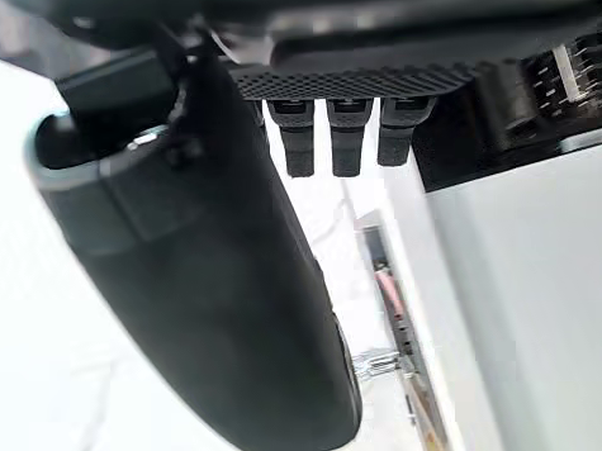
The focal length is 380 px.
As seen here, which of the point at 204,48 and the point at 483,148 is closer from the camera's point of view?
the point at 204,48

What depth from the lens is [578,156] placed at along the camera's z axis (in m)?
0.422

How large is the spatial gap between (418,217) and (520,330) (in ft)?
0.557

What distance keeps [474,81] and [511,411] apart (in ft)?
1.227

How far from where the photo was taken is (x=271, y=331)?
2.42 inches

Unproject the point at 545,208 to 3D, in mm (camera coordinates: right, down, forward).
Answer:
(279, -19, 421)

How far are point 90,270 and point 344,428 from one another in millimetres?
58

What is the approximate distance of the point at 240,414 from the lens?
69 mm

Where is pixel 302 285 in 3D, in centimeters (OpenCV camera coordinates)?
(0.0, 1.0, 6.4)

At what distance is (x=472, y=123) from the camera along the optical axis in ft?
1.402

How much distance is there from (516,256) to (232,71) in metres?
0.438

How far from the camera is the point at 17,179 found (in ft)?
2.882

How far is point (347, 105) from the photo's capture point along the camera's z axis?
5.24 inches

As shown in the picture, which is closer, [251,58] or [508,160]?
[251,58]

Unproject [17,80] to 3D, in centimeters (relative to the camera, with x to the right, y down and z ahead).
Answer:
(-64.5, -33.1, 87.9)

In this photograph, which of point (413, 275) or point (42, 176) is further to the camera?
point (413, 275)

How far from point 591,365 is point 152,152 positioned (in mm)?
527

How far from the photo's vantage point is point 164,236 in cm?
5.1

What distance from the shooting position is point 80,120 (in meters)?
0.052

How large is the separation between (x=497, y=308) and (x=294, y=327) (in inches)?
16.66

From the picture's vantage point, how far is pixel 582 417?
0.415 meters
